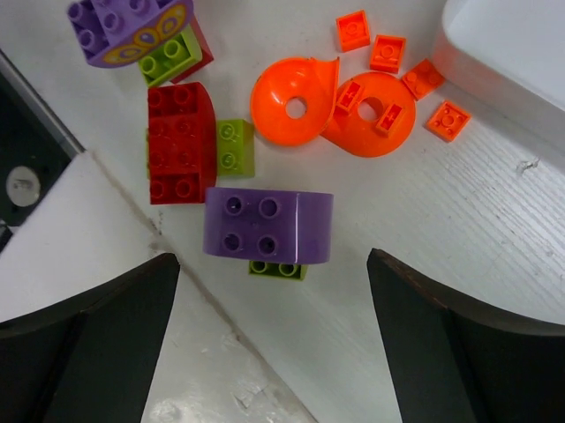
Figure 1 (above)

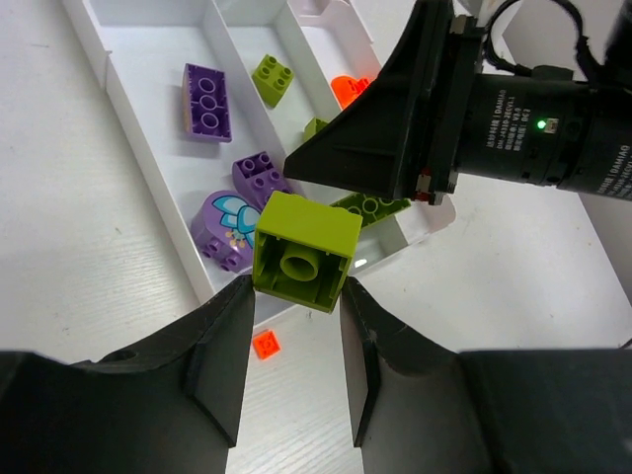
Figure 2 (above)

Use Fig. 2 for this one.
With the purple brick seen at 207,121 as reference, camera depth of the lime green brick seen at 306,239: closer.
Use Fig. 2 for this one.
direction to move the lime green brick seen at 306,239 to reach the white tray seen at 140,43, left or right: left
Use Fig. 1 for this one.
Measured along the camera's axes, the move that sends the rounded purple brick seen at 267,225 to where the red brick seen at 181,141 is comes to 47 mm to the left, 43 mm up and 32 mm forward.
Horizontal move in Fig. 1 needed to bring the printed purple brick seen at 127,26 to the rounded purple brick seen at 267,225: right.
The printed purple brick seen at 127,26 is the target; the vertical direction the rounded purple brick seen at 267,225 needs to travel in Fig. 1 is up.
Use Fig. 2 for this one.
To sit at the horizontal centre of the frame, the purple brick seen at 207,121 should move right.
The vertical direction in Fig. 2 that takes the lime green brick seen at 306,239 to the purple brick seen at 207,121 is up.
